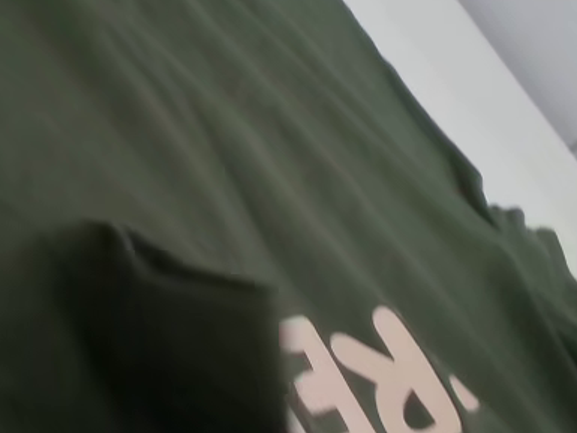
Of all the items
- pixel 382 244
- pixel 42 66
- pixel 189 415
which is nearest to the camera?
pixel 189 415

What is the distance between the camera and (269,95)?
382 millimetres

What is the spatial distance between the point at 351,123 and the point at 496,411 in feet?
0.485

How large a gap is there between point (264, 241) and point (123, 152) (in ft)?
0.204

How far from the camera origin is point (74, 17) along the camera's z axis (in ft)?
0.979

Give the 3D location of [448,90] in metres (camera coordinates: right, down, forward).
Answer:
(0.111, -0.088, 0.643)

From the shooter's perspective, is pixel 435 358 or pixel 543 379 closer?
pixel 435 358

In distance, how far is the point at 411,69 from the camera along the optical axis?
0.606 meters

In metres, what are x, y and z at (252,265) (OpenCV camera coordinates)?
(-0.012, 0.016, 0.298)

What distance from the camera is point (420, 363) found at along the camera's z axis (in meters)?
0.339

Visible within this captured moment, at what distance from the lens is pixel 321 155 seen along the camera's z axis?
0.385 metres

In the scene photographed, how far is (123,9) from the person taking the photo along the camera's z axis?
32.9cm

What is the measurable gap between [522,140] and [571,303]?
23.4 centimetres

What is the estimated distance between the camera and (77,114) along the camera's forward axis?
0.271 m

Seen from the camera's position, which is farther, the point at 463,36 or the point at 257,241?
the point at 463,36

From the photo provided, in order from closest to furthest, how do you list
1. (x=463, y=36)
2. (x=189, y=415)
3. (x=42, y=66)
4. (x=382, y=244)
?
(x=189, y=415), (x=42, y=66), (x=382, y=244), (x=463, y=36)

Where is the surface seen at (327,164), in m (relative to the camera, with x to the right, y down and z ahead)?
(0.016, -0.022, 0.385)

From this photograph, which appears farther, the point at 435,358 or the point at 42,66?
the point at 435,358

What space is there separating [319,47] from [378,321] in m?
0.192

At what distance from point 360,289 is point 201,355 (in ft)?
0.447

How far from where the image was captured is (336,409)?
0.286m

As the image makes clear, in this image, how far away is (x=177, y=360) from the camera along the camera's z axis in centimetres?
21.2

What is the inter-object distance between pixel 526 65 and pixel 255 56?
568 mm
